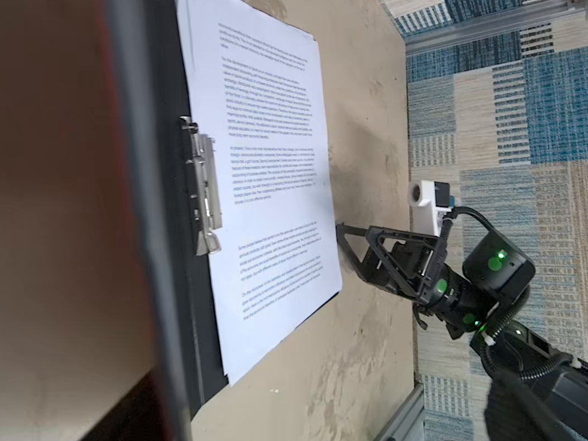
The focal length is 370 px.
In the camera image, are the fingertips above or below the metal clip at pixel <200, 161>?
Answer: The fingertips appear below the metal clip at pixel <200, 161> in the camera image.
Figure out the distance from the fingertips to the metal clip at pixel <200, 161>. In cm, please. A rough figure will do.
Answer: Around 23 centimetres, I'd say.
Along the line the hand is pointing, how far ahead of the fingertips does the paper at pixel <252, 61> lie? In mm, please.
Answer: 305 millimetres in the pointing direction.
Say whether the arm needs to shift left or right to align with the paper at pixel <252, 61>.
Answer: Easy: left.
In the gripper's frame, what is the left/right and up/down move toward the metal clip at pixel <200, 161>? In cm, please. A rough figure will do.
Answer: The gripper should go 11 centimetres left and 3 centimetres down.
